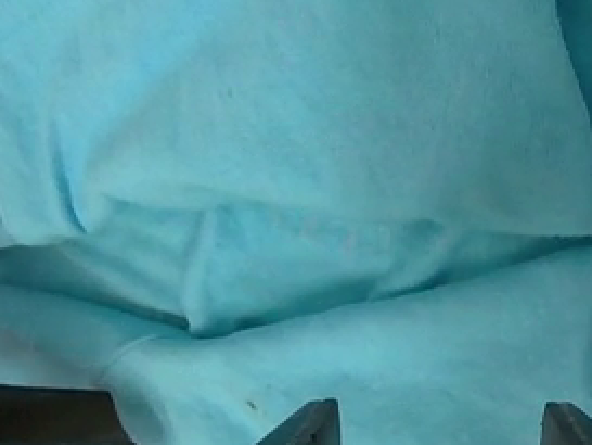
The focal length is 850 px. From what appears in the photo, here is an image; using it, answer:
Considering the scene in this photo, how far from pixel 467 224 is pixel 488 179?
1.3cm

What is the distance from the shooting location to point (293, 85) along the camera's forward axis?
0.179 m

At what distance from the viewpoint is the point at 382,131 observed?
17.1 centimetres

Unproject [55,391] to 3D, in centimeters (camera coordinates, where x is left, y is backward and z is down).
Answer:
(7.4, -27.6, 5.3)

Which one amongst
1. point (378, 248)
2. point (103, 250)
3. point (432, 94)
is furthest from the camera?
point (103, 250)

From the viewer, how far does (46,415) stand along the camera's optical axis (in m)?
0.275

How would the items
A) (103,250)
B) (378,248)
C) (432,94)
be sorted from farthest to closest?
(103,250) > (378,248) > (432,94)

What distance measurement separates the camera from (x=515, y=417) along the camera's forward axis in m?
0.193

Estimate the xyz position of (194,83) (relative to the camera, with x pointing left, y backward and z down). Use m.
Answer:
(0.022, -0.199, -0.031)

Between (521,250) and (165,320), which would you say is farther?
(165,320)

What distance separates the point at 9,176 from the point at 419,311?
12.6 centimetres

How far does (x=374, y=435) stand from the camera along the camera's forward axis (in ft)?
0.733

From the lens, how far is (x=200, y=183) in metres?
0.204

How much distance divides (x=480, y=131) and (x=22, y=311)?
0.201 meters

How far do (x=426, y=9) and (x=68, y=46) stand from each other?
0.351 ft

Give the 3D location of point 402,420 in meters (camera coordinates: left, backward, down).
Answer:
(-0.027, -0.215, 0.051)

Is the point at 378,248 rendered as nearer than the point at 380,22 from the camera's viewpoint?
No

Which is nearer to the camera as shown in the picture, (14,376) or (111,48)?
(111,48)

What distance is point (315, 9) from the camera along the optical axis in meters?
0.171

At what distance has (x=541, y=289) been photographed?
0.177 metres

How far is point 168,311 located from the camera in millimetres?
274

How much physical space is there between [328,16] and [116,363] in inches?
6.17

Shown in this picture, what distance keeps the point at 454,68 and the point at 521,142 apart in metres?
0.018
